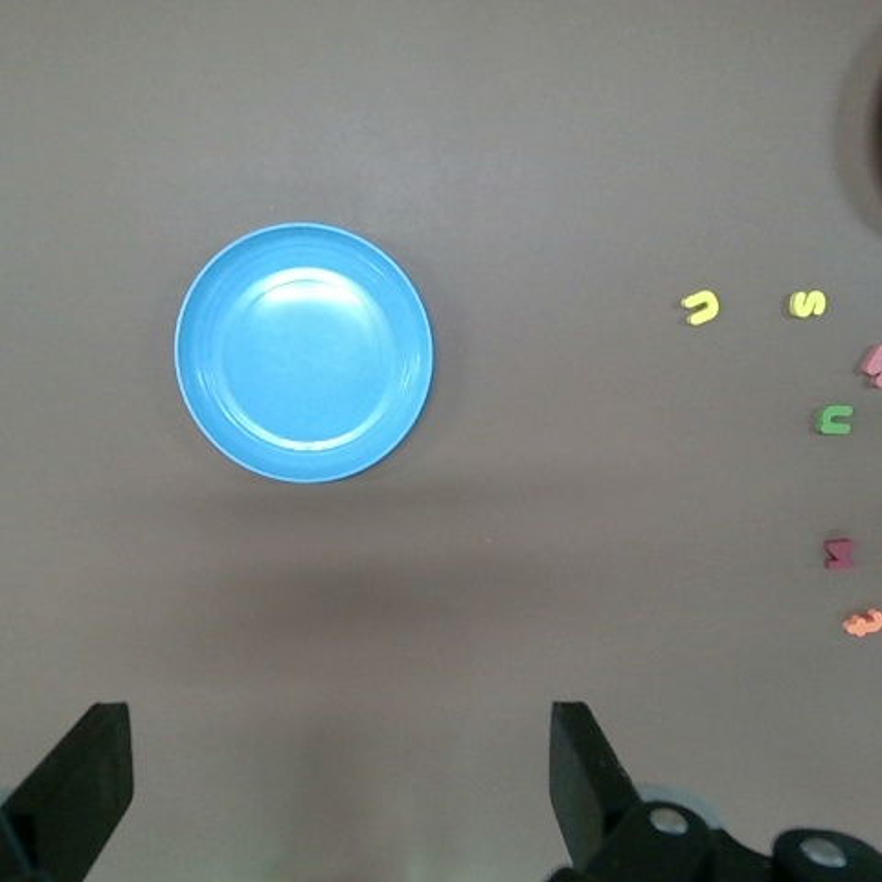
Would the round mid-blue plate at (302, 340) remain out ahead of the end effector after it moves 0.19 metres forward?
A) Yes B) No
A
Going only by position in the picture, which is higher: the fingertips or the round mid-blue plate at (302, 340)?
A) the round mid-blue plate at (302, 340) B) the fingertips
A
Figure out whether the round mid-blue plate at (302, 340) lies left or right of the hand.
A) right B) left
B
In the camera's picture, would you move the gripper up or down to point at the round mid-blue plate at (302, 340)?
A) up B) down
A
